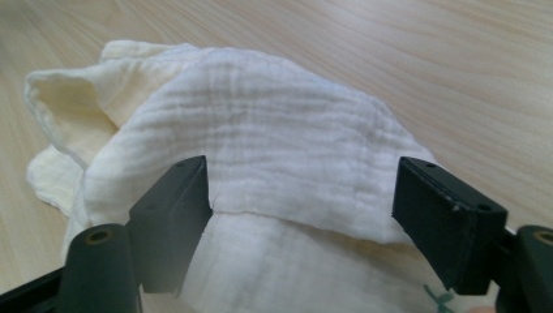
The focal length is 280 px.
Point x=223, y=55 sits 0.13 meters from the camera.
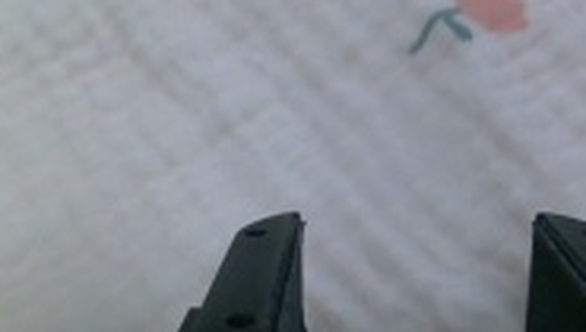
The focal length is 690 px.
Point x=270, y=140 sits 0.13 meters from the camera.
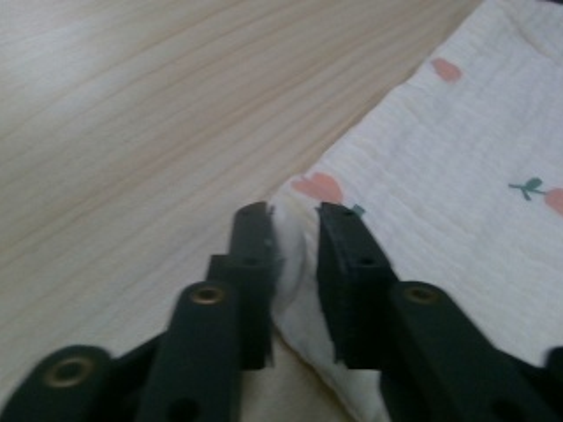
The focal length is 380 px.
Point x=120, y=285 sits 0.10 meters from the camera.
